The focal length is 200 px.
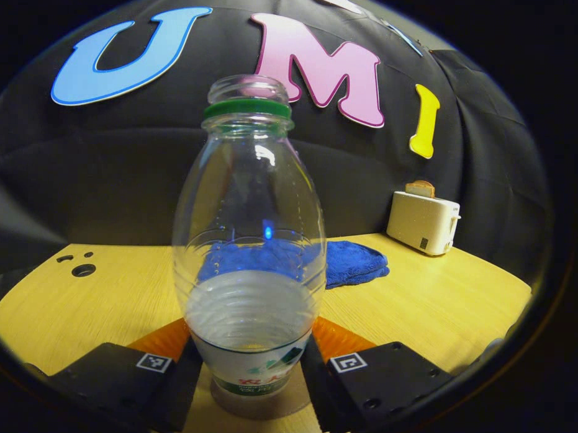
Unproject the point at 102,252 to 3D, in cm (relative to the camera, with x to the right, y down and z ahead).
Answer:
(-36.4, 8.3, 25.9)

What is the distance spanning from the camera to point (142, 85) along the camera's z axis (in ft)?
0.613

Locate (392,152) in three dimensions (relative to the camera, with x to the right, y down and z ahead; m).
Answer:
(0.305, -0.203, 0.485)

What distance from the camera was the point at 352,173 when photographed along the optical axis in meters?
0.450

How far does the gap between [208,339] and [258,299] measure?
35mm

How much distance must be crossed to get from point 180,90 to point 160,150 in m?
0.130

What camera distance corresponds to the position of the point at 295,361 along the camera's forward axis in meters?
0.082

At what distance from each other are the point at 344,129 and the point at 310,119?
9.1cm

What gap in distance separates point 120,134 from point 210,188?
33.1 cm

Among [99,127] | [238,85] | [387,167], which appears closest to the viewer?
[238,85]

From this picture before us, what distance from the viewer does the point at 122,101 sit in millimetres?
192

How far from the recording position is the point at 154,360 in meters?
0.050

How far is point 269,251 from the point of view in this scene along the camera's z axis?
72mm

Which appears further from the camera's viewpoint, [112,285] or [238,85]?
[112,285]

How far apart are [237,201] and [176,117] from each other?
307mm

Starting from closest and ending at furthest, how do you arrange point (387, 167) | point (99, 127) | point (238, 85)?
point (238, 85), point (99, 127), point (387, 167)

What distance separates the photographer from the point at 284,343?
0.076 metres

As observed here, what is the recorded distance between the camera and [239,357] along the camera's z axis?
70mm

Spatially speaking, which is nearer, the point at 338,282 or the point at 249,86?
the point at 249,86

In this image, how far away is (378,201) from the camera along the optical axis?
52.0 centimetres

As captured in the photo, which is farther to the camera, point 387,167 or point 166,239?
point 387,167

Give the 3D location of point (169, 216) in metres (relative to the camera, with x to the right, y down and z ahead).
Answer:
(-0.223, 0.000, 0.324)

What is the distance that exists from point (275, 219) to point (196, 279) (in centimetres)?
4.3
